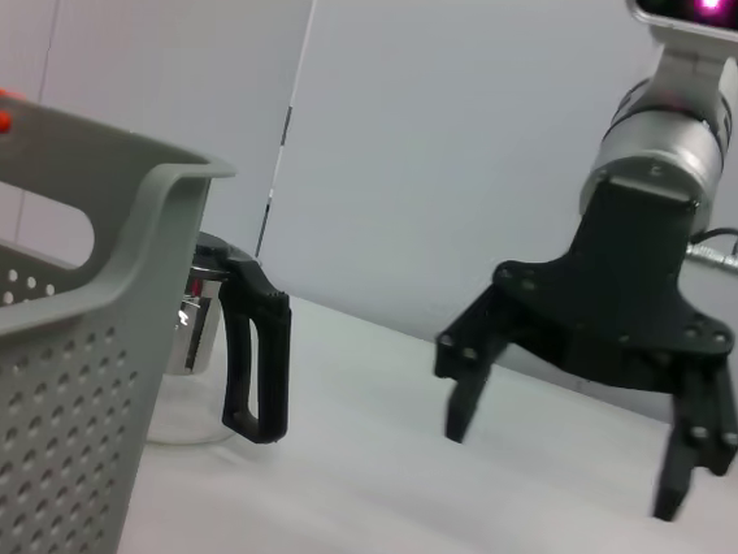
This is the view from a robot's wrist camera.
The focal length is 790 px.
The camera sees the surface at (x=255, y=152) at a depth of 83.7 centimeters.
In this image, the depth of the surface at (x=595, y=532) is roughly 52.5 centimeters.
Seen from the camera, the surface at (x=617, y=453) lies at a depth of 68.5 centimeters.
